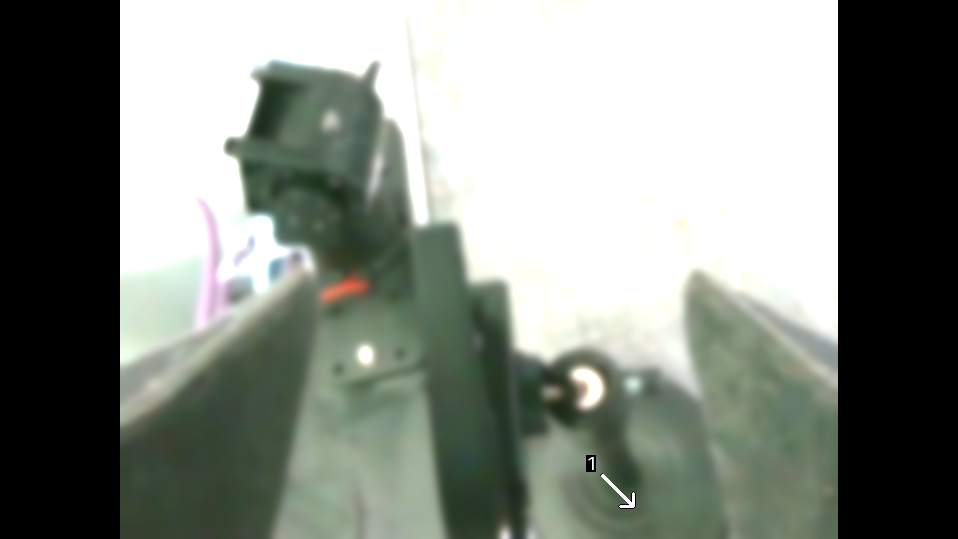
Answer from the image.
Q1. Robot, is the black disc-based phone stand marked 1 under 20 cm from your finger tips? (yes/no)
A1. no

